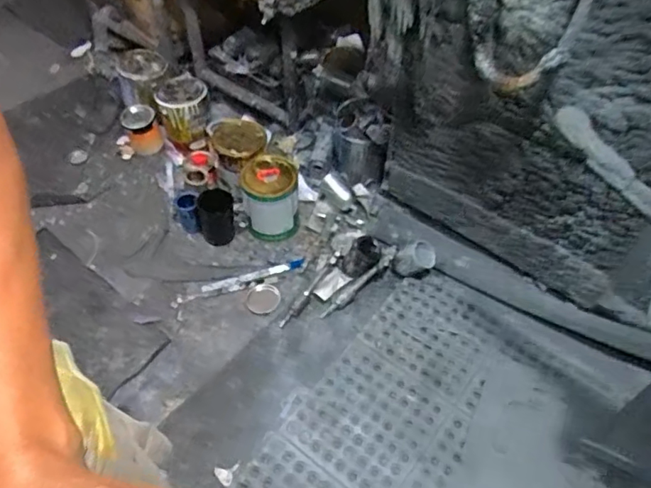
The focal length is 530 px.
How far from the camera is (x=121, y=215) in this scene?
5.627 feet

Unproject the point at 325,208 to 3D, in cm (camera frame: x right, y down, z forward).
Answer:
(0.0, -11.0, 167.6)

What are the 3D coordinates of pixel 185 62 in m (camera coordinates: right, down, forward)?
(-0.548, -0.712, 2.109)

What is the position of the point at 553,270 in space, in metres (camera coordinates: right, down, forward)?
(0.604, 0.071, 1.401)

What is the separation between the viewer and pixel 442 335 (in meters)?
1.42

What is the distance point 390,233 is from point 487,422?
635mm

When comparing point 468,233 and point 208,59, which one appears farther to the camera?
point 208,59

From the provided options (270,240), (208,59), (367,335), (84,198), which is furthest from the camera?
(208,59)

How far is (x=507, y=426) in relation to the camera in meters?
1.26

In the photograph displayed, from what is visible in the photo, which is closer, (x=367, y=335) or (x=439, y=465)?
(x=439, y=465)

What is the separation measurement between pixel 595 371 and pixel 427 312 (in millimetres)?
448

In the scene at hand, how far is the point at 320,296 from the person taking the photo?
1470 mm

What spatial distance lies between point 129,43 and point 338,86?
3.422 ft

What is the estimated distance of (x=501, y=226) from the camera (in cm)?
144.7

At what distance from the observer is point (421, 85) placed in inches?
51.03

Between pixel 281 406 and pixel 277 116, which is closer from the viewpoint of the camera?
pixel 281 406

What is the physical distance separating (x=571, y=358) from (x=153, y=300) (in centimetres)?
113.5

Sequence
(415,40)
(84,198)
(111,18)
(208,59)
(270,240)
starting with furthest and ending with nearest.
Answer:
(111,18), (208,59), (84,198), (270,240), (415,40)

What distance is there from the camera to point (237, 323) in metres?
1.46

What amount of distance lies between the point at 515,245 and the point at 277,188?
2.208 ft

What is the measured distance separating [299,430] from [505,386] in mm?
518

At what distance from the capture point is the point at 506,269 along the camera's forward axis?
152.1cm

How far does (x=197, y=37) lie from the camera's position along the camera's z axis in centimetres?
196.7
